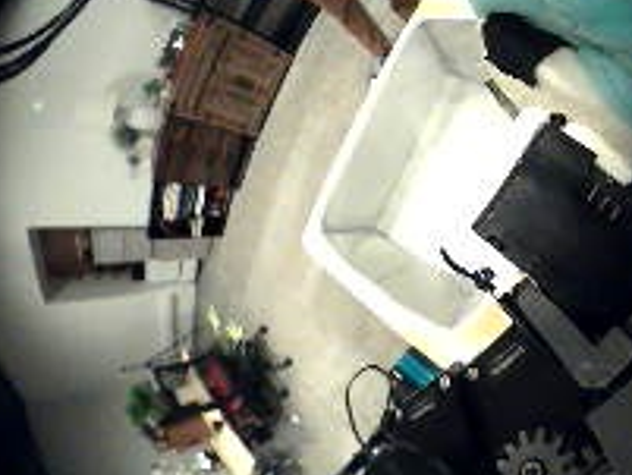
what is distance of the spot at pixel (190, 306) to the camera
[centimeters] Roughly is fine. 323 cm
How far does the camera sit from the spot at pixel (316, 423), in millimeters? 1798 mm
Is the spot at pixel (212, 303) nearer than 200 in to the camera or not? yes
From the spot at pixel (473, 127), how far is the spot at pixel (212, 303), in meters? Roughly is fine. 3.36 m
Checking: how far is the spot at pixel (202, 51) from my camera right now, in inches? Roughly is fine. 55 in
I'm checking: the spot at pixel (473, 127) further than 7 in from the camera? yes
